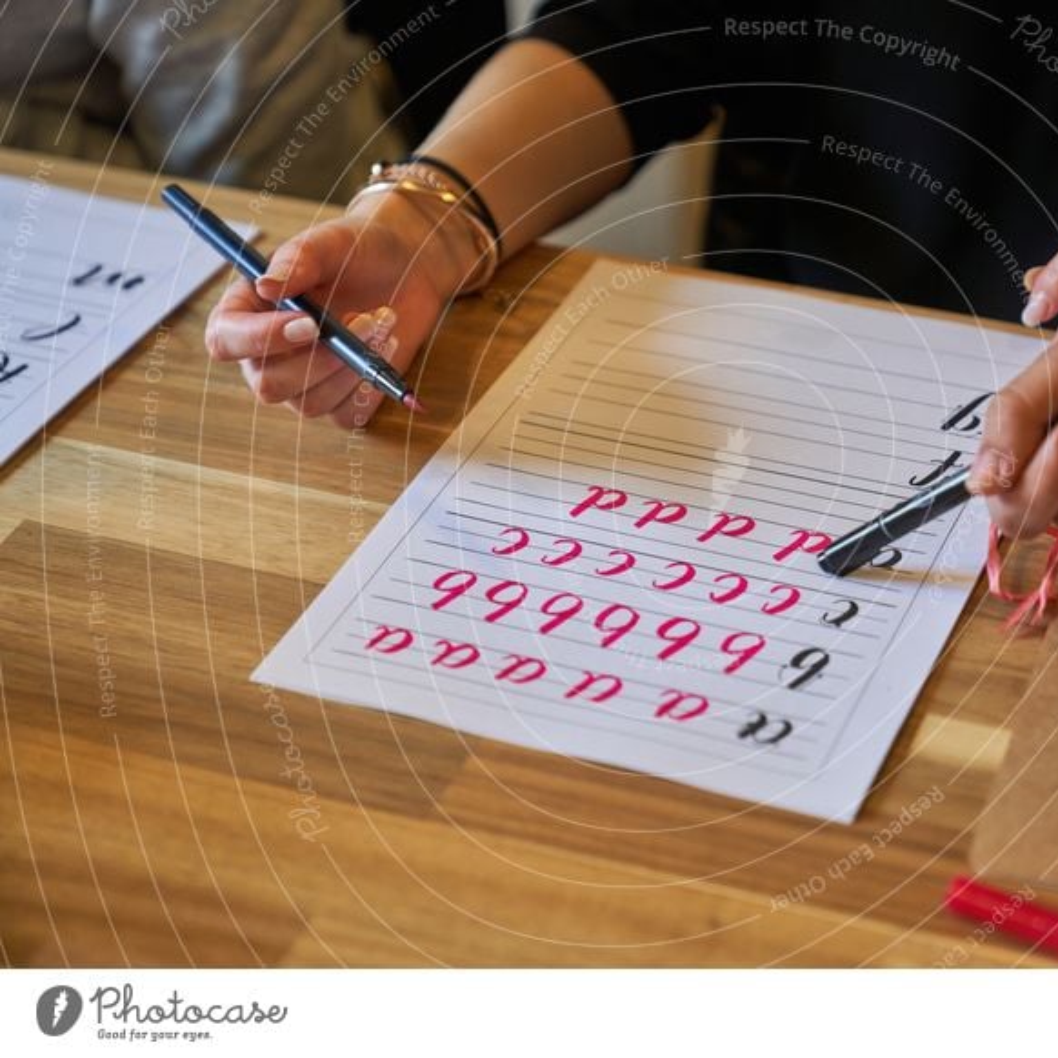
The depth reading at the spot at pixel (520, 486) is 92.9 centimeters.
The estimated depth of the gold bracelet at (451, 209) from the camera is 104.6 centimeters.
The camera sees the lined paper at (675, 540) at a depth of 89.8 centimeters.
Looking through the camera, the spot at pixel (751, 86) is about 119.7 centimeters away.
